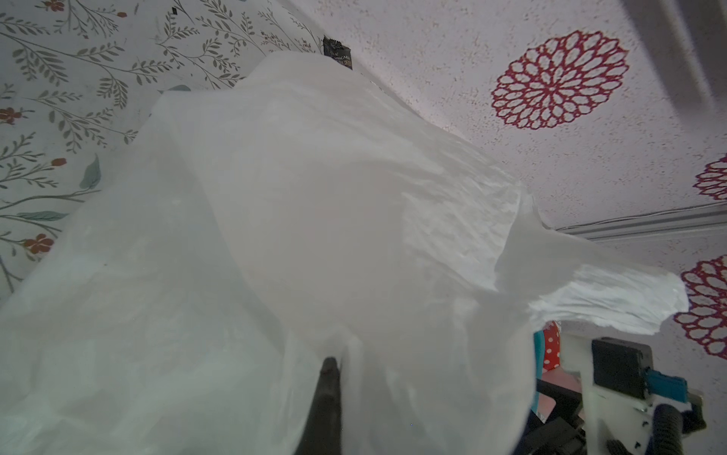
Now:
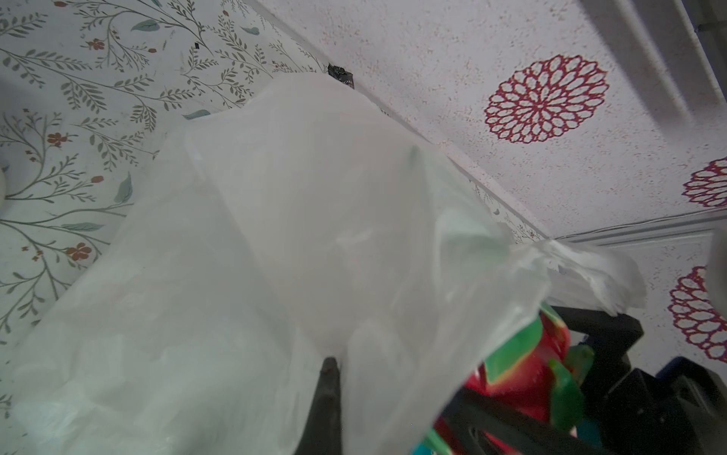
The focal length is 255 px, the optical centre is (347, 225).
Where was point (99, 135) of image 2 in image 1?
[60, 112]
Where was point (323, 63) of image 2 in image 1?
[318, 36]
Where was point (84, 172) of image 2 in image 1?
[42, 153]
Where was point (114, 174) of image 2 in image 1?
[79, 156]
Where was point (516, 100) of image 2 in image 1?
[526, 82]
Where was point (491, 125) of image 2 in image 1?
[498, 109]
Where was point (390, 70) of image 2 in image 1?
[392, 46]
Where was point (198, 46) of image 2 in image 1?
[176, 11]
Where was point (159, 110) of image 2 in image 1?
[130, 84]
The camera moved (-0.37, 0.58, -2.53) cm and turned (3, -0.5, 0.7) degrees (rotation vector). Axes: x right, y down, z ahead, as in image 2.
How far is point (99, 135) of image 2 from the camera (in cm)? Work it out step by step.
Same point in image 1: (60, 112)
Lens distortion: small
Corrected for the turn = (60, 112) rotated by (-3, 0.5, -0.7) degrees = (70, 132)
Disparity in x = 70 - 99 = -29 px
Pixels from centre = 70 - 347 = -277 px
Depth = (focal length × move right - pixels from centre × move ahead) / disparity = (255 × (-0.37) - (-277) × (-2.53)) / (-29) = (-94.35 - 700.81) / (-29) = -795.16 / (-29) = 27.4 cm
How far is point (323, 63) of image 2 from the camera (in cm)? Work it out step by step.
Same point in image 1: (318, 36)
Lens distortion: small, but non-square pixels can throw off triangulation
Estimated depth ≈ 45.1 cm
